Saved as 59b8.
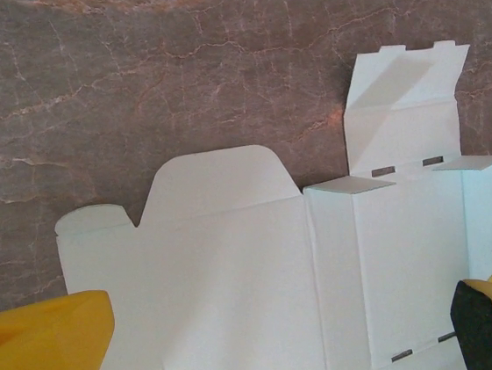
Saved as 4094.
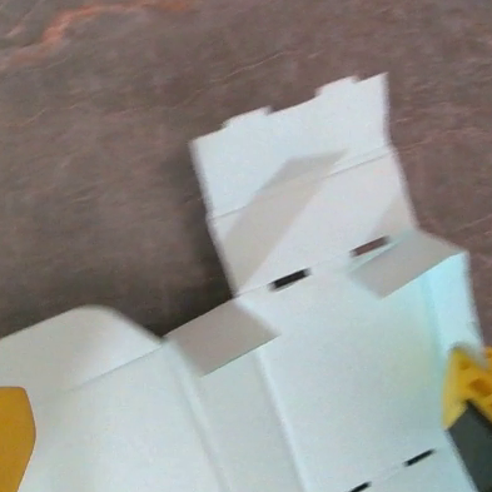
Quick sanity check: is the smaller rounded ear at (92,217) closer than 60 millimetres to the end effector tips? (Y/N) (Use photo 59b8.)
N.
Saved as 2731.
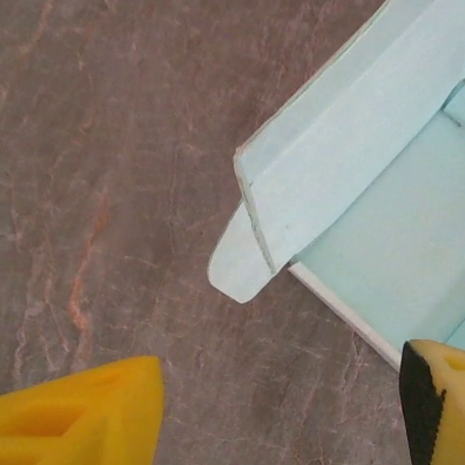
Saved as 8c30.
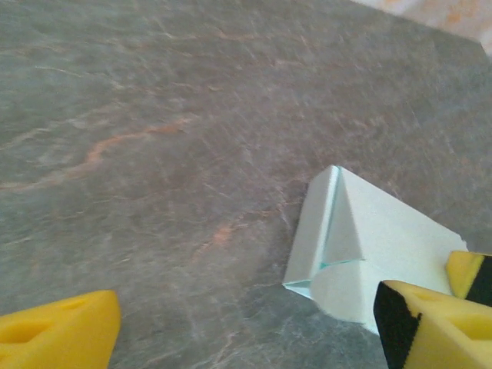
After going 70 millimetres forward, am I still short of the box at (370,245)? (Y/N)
Y.
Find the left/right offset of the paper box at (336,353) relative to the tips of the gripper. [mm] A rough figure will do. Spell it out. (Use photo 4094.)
Right: thirty-three millimetres.
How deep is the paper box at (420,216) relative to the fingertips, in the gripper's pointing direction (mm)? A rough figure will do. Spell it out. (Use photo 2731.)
One hundred ninety millimetres.
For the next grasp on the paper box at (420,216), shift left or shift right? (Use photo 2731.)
Right.
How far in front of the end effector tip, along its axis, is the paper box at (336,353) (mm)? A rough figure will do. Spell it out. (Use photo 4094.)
One hundred thirty-one millimetres.
